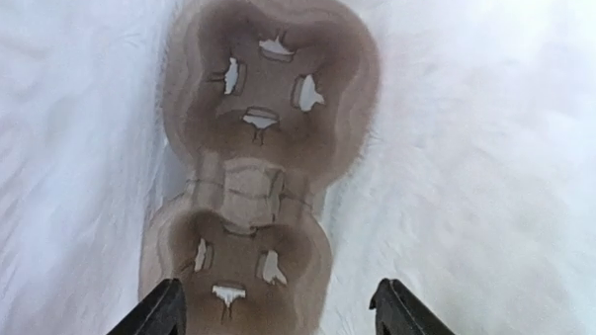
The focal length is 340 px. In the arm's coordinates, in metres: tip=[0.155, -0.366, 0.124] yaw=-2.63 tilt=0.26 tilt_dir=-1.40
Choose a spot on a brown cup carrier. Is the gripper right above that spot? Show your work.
Brown cup carrier: pixel (259, 42)
Spot straight below the gripper: (267, 194)
Offset right in the picture ≈ -0.001 m
Offset up in the picture ≈ 0.081 m
Picture right, in the arm's axes = (cos(yaw), sin(yaw)) = (cos(-2.63), sin(-2.63)) = (-0.872, -0.490)
Picture up, in the arm's axes = (-sin(yaw), cos(yaw)) = (0.490, -0.872)
Move = offset right · picture right + offset up · picture up = -0.001 · (-0.872, -0.490) + 0.081 · (0.490, -0.872) = (0.041, -0.070) m
Target = tip + move = (0.155, -0.366) + (0.041, -0.070) = (0.196, -0.436) m
Distance to move = √(0.041² + (-0.070)²) = 0.081 m
Lined up (within 0.02 m)? 0.081 ≥ 0.02, so no
